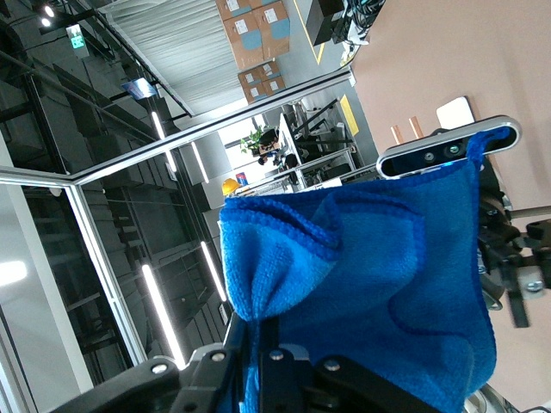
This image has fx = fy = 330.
I'd like the distance from the camera to the towel seen at (x=387, y=284). In centimeters, please. Return JSON. -> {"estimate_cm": 16.1}
